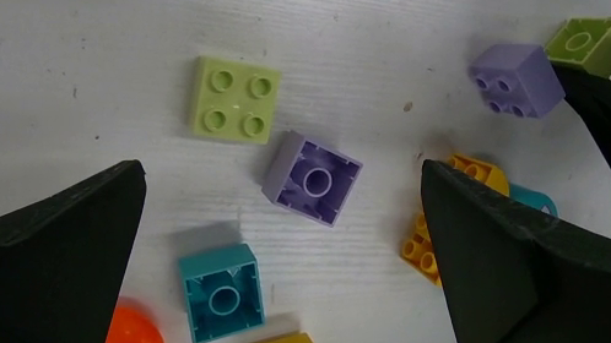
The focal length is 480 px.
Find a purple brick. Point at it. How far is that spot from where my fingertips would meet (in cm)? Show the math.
Where the fingertips would meet: at (278, 170), depth ≈ 14.9 cm
Purple brick: at (309, 181), depth ≈ 21.6 cm
Ahead = object depth - fingertip depth = 21.6 - 14.9 = 6.7 cm
Right of the fingertips ≈ 1.1 cm
Down from the fingertips ≈ 1.2 cm
Distance = √(ahead² + right² + down²) = √(6.7² + 1.1² + 1.2²) = 6.9 cm
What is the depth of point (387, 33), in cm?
23.3
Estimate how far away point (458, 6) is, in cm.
24.4
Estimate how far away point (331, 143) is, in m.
0.231
